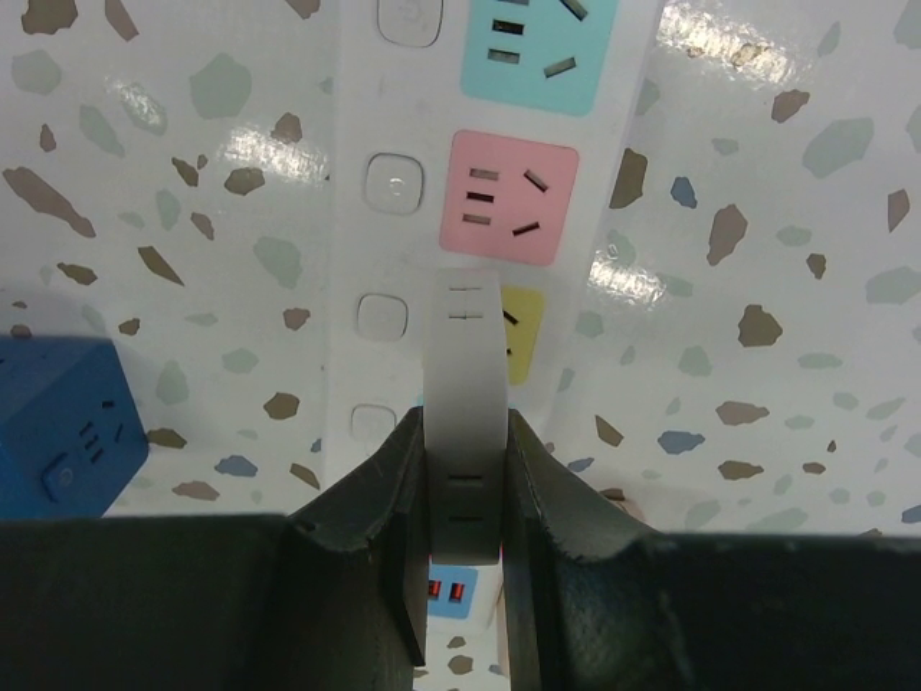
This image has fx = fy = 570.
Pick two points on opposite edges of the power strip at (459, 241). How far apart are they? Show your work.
Actual span ≈ 7.4 cm
Edges: (334, 237), (591, 246)
Span in the image = √((591 - 334)² + (246 - 237)²) = 257 px
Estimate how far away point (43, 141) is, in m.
0.180
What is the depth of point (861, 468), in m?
0.240
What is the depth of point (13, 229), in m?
0.195
